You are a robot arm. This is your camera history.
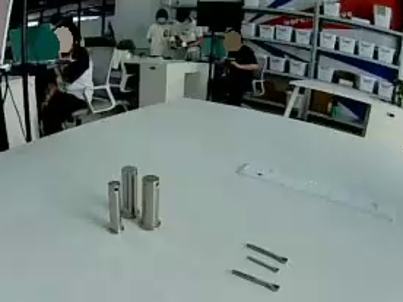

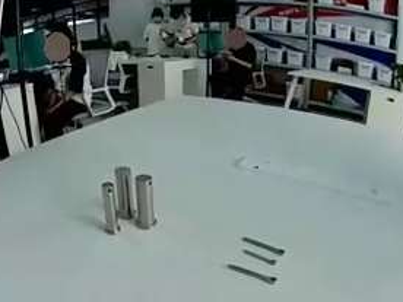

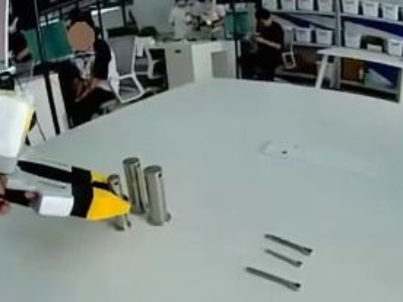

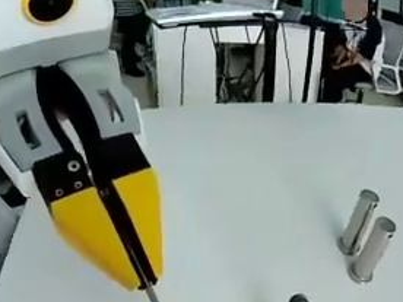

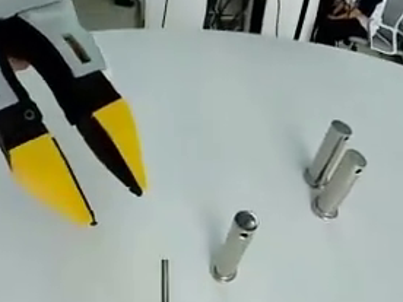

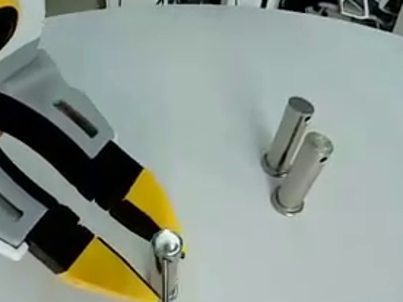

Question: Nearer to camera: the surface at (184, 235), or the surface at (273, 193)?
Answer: surface at (184, 235)

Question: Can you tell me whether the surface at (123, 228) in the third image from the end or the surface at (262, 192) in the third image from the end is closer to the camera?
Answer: surface at (123, 228) in the third image from the end

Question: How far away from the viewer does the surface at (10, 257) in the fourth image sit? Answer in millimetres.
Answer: 246

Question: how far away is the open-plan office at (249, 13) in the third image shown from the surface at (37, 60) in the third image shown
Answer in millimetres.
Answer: 3320

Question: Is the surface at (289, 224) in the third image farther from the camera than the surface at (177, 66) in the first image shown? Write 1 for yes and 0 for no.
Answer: 0

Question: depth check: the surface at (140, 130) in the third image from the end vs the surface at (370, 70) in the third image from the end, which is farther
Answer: surface at (370, 70) in the third image from the end

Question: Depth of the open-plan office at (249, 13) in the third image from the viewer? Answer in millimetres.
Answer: 4181

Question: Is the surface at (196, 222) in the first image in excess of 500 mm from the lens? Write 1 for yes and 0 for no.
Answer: 0

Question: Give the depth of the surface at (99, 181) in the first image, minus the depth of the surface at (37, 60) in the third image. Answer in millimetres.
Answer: -1258

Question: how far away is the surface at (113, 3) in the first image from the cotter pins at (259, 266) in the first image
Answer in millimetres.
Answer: 6284

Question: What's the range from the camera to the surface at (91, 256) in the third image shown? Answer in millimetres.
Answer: 283

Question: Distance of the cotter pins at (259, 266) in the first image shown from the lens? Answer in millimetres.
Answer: 314

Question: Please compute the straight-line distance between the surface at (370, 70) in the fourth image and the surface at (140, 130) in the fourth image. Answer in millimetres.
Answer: 2464

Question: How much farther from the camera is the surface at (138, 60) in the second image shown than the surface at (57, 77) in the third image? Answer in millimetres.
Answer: 1561

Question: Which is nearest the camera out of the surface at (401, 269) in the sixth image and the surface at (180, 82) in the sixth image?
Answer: surface at (401, 269) in the sixth image

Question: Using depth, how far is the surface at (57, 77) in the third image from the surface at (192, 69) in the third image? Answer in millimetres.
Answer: 1737

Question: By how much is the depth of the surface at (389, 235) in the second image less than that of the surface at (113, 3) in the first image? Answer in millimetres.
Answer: 5136

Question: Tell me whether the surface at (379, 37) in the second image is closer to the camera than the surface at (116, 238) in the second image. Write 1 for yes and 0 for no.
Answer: 0

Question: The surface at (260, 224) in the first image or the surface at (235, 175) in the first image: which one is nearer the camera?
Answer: surface at (260, 224) in the first image

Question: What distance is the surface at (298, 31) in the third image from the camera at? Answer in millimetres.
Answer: 4881

